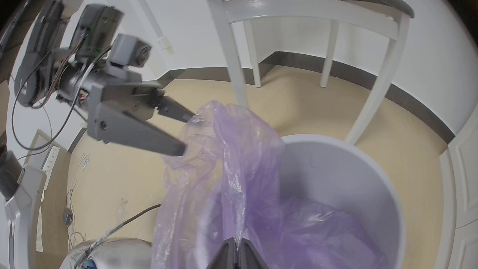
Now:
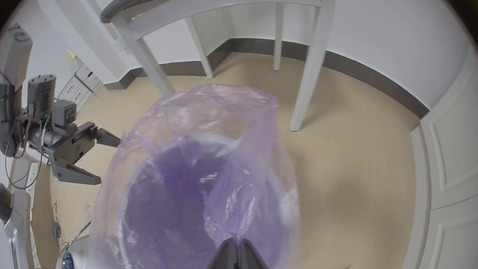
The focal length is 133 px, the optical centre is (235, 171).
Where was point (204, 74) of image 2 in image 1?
[253, 83]
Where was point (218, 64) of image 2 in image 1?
[264, 75]
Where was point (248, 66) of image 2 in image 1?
[295, 80]
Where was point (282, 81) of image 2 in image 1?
[330, 98]
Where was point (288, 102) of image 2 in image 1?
[339, 119]
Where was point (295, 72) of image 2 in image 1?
[340, 90]
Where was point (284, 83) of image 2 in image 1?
[333, 101]
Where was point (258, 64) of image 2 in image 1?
[304, 79]
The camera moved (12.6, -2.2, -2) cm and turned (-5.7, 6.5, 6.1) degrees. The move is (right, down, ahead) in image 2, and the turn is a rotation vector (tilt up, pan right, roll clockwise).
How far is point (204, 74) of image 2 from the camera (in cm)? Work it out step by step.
In image 1: (253, 83)
Lens distortion: too large to triangulate
Depth by eye ≈ 58.6 cm
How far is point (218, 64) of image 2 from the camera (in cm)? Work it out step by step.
In image 1: (264, 75)
Lens distortion: too large to triangulate
Depth by eye ≈ 60.7 cm
